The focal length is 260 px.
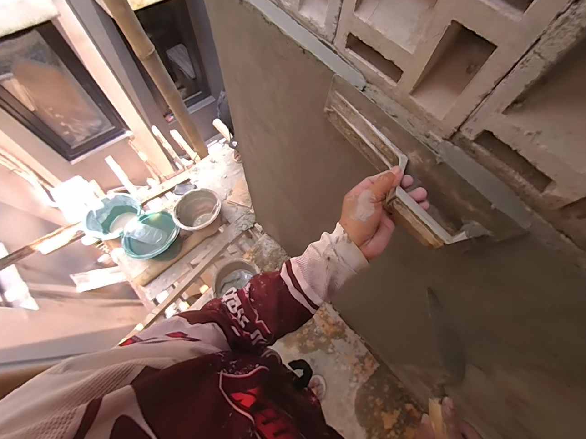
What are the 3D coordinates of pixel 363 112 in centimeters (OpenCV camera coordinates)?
(9.8, -14.8, 35.9)

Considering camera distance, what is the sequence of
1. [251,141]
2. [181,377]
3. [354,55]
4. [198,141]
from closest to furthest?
[181,377] < [354,55] < [251,141] < [198,141]

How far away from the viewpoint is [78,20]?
5.831 feet

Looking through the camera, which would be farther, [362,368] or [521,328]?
[362,368]

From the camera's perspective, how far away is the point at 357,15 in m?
0.31

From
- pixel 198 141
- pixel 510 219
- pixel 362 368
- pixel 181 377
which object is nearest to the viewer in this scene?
pixel 181 377

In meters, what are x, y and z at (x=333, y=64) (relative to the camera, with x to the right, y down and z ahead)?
(0.057, -0.215, 0.359)

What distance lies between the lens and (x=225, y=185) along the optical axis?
61.98 inches

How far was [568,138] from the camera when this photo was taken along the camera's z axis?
0.783 ft

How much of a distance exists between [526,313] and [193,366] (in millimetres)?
436

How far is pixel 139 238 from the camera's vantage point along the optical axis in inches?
50.49

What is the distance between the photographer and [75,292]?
172.7 centimetres

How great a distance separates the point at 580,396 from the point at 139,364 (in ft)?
1.90

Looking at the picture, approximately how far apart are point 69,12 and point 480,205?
2.57 m

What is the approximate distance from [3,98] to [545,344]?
111.41 inches

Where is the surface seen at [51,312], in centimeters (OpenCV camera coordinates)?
(-120.7, 46.6, 136.2)

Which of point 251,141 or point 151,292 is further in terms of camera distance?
point 151,292

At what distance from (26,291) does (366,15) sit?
6.140 feet

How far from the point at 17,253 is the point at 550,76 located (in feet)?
6.68

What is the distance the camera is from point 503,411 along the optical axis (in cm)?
57.7

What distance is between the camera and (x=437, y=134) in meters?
0.32

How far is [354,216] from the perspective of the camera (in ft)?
1.07

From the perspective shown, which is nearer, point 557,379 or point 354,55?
point 354,55
